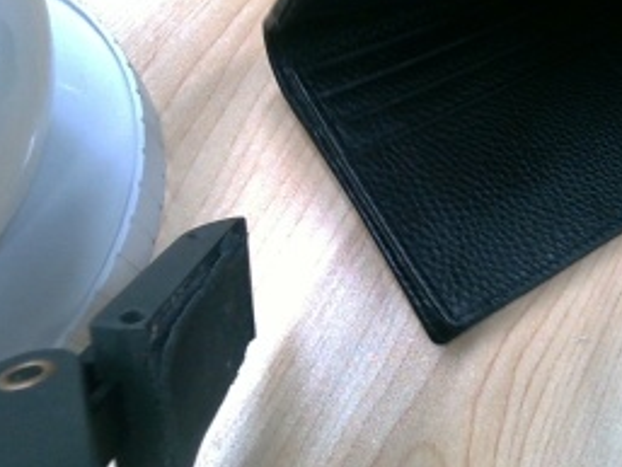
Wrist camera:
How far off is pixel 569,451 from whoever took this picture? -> 121mm
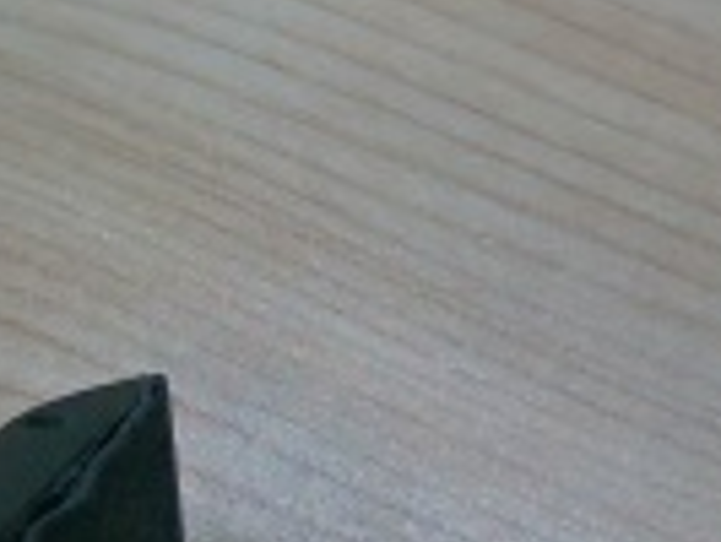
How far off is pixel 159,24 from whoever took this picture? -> 141mm
